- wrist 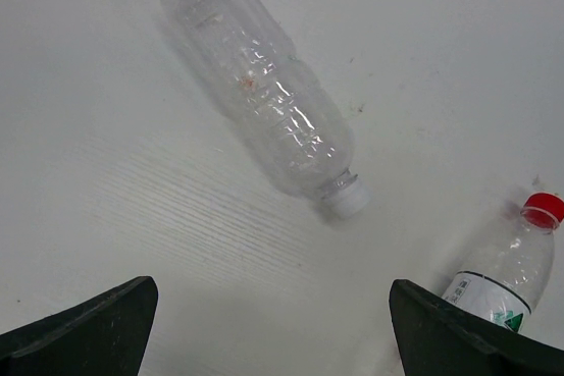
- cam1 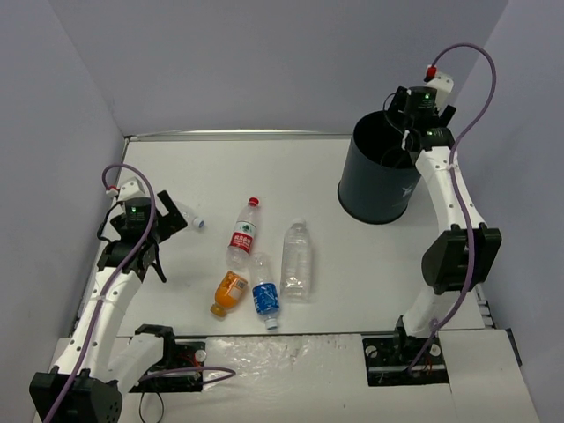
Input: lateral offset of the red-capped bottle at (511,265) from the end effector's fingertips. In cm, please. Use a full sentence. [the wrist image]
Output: The arm's lateral step to align the jaws with the red-capped bottle at (511,265) is 18.2cm right.
